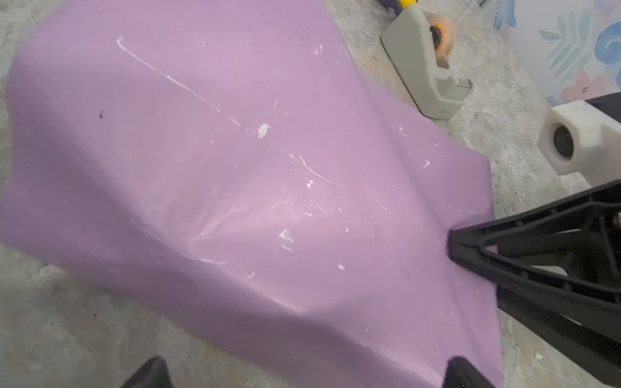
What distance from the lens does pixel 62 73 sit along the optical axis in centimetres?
10.2

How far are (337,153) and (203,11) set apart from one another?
0.238ft

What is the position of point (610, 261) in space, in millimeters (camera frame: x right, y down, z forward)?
(123, 26, 149)

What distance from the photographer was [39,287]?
157mm

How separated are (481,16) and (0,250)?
29.96 inches

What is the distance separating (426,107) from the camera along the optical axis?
37.7 cm

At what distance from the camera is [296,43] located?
0.498ft

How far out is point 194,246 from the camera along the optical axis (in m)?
0.114

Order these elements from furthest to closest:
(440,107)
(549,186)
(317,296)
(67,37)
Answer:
(549,186), (440,107), (317,296), (67,37)

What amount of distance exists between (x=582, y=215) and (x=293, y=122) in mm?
136

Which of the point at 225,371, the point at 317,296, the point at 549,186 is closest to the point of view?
the point at 317,296

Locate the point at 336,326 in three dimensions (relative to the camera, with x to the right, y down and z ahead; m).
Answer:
(0.009, 0.044, 0.131)

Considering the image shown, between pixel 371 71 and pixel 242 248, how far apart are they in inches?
11.96

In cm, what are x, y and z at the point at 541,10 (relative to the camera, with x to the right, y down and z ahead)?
(43.5, -32.4, 65.3)

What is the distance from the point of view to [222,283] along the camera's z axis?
0.118m

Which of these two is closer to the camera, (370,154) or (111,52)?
(111,52)

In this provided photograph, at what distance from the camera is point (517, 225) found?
170 mm

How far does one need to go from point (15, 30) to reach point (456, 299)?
10.84 inches

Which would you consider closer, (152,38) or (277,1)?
(152,38)

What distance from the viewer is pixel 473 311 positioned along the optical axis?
161 mm

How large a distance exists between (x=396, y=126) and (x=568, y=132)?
10.6 cm

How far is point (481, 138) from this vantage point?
0.423 m

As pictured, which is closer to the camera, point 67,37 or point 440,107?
point 67,37
